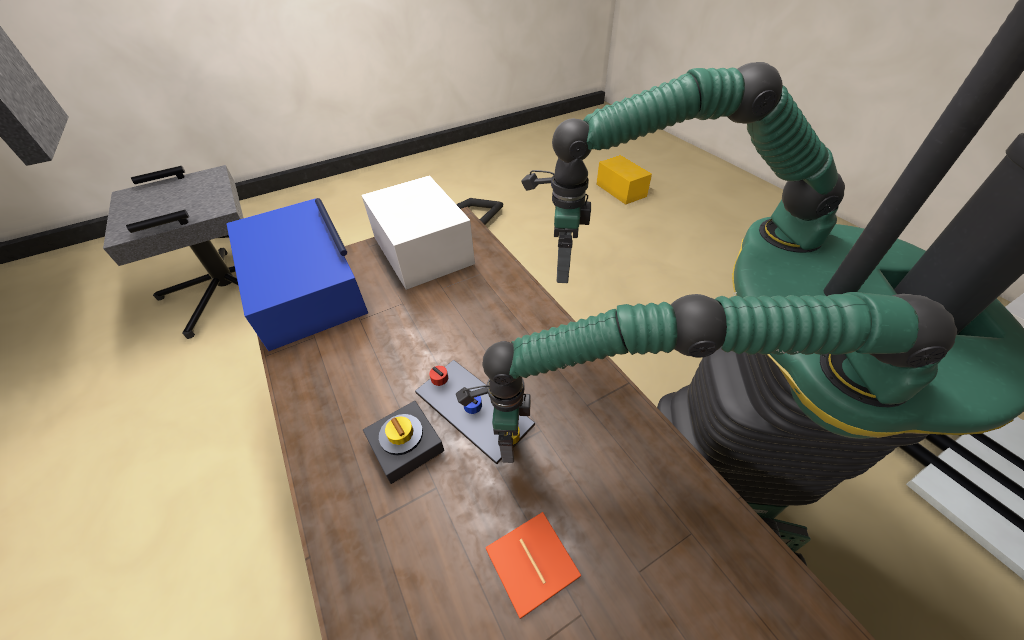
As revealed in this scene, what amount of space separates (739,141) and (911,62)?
1079 mm

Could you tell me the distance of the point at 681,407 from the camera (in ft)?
4.138

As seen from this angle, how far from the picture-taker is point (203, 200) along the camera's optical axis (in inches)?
83.48

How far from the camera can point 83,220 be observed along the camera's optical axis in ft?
9.488

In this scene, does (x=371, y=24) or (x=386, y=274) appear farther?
(x=371, y=24)

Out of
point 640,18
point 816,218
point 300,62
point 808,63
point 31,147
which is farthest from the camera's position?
point 640,18

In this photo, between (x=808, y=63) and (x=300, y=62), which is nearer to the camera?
(x=808, y=63)

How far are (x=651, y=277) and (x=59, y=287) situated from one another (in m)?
3.548

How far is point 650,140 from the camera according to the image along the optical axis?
3749 millimetres

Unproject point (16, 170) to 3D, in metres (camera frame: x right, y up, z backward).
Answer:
(-2.981, 0.899, -2.582)

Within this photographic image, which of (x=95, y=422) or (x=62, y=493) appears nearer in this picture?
(x=62, y=493)

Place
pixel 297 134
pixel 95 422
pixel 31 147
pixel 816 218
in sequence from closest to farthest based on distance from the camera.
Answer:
pixel 816 218, pixel 31 147, pixel 95 422, pixel 297 134

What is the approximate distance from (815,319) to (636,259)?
2.090 meters

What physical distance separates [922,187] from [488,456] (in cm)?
89.1

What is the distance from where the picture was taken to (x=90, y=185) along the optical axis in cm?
279.7

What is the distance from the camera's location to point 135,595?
4.794 feet

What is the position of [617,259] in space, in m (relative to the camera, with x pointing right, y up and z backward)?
(0.647, 0.371, -2.634)

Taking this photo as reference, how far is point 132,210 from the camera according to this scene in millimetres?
2073

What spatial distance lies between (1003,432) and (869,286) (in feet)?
5.347

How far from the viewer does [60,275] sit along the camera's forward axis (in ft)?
8.756

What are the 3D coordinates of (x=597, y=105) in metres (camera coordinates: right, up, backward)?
(0.862, 2.161, -4.324)

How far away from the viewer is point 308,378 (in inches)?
43.52

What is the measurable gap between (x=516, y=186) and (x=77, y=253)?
9.788 ft
